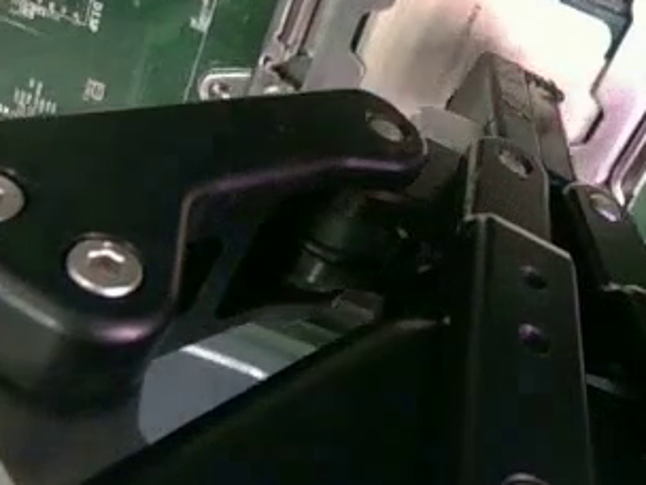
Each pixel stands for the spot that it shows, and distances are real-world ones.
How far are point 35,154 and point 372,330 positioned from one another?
0.036m

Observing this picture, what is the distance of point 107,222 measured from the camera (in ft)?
0.254

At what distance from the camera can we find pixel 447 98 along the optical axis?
16.5 cm

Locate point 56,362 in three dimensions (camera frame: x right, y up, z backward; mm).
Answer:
(-20, -9, -70)

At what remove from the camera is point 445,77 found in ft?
0.534

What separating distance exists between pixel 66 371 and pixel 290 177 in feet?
0.113

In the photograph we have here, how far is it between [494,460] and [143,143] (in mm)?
47

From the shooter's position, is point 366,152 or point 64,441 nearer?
point 64,441

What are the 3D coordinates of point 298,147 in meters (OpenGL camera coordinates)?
(-0.003, 0.011, -0.098)

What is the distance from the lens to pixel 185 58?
179 mm

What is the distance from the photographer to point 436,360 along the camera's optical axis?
0.274ft

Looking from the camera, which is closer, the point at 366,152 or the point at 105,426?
the point at 105,426

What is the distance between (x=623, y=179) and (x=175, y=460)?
0.131 m

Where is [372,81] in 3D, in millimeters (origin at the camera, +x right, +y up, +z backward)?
(10, 32, -167)

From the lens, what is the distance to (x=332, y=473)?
2.76 inches

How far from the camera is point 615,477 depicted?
80 millimetres

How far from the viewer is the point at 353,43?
0.163 m

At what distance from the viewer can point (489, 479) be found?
2.55 inches

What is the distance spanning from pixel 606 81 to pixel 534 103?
0.026m

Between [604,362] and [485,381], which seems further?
[604,362]
